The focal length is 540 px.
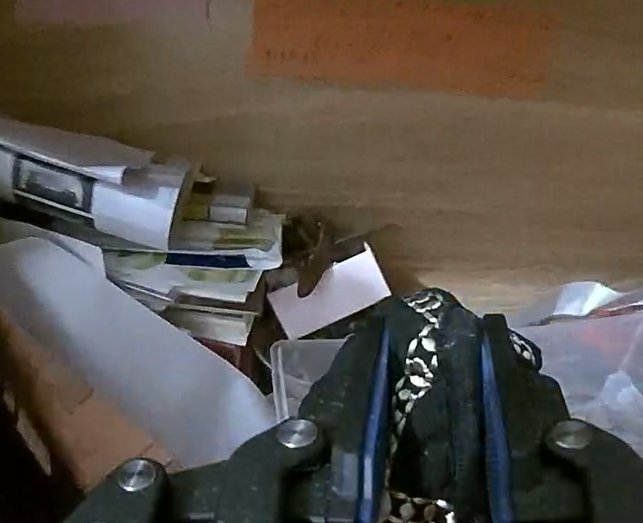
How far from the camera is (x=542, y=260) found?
41.1 centimetres

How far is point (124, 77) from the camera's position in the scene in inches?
13.08

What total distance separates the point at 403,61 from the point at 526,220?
0.523 feet

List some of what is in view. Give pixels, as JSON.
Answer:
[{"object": "black chain-trimmed pouch", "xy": [428, 355]}]

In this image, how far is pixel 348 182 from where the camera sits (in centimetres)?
37.5

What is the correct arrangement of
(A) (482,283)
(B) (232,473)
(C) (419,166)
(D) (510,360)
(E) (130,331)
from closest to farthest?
(B) (232,473) → (D) (510,360) → (E) (130,331) → (C) (419,166) → (A) (482,283)

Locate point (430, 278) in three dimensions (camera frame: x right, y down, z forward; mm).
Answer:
(86, 14, 417)

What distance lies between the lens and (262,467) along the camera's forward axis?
0.256 ft

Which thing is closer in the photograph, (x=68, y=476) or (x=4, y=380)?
(x=4, y=380)

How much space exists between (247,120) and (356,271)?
12.5cm

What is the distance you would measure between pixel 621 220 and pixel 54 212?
412 mm

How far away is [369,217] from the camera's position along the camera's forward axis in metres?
0.39

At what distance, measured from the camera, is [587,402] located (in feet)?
1.14

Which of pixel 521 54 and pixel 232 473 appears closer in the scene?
pixel 232 473

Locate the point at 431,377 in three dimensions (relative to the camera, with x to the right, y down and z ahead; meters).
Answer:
(0.022, 0.024, 0.107)

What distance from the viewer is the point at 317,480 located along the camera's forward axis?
80 millimetres

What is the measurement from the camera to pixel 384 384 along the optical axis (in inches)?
3.87

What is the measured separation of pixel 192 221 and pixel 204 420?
11.4 centimetres
